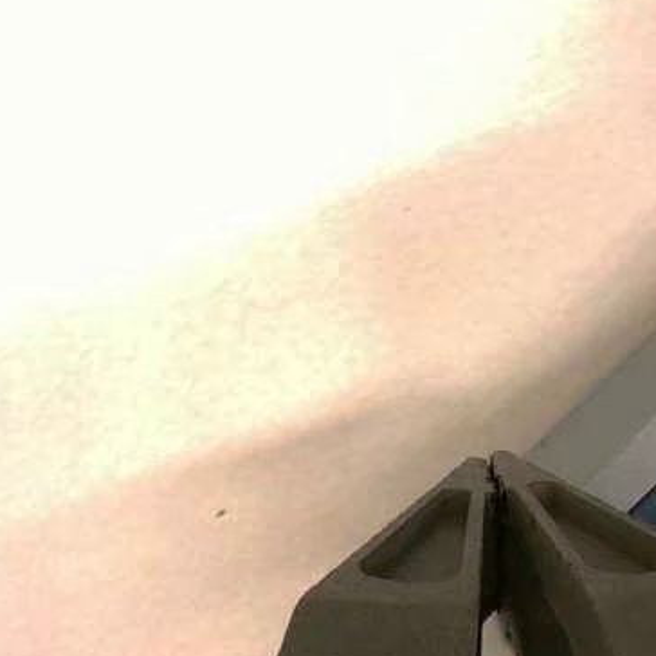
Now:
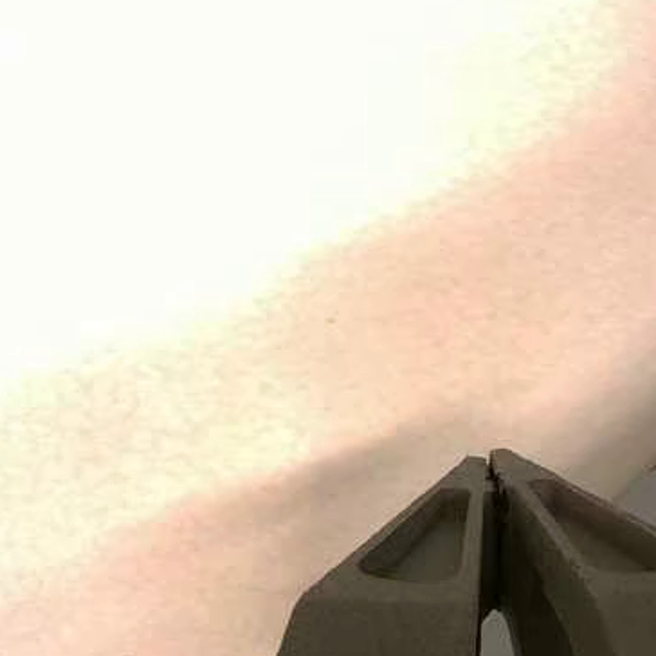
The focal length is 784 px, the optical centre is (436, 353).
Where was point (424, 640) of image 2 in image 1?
on the gripper
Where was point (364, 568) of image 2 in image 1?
on the gripper
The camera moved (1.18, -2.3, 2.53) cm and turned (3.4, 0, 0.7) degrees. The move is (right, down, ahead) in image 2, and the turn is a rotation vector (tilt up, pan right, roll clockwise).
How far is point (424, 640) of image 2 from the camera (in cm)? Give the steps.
In image 1: it moves with the camera, so can't triangulate
Depth ≈ 7.5 cm
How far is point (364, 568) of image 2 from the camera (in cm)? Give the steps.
In image 1: it moves with the camera, so can't triangulate
Depth ≈ 9.2 cm
